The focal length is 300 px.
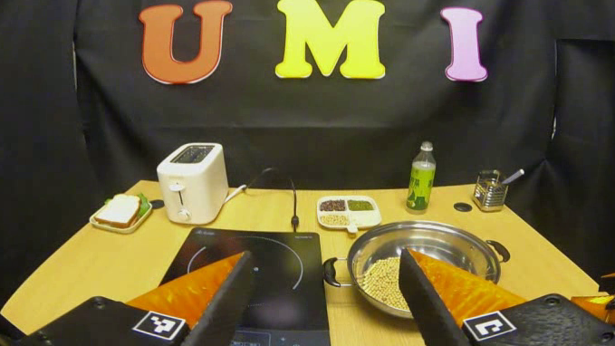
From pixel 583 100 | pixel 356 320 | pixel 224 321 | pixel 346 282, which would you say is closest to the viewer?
pixel 224 321

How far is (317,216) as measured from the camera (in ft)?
2.306

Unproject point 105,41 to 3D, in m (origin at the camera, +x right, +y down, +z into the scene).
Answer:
(-0.708, -0.462, 0.708)

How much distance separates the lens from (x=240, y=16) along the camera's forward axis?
71.8 cm

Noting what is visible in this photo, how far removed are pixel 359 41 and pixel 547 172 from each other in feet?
2.988

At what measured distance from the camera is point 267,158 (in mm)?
890

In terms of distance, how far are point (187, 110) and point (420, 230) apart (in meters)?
0.742

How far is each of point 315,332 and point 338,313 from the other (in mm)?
82

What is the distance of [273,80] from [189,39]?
0.306m

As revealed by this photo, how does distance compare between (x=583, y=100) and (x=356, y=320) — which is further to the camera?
(x=583, y=100)

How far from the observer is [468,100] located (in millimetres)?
827

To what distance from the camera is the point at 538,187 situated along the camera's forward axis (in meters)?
0.909

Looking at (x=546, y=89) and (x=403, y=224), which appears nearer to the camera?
(x=403, y=224)

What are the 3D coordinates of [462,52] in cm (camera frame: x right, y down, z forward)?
(49.9, -43.2, 76.0)

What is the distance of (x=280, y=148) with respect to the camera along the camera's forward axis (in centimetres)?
87.9

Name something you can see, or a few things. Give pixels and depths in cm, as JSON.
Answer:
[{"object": "pot", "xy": [388, 281], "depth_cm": 44.6}]

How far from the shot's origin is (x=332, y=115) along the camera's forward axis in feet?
2.773

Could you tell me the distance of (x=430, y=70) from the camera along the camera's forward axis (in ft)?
2.597
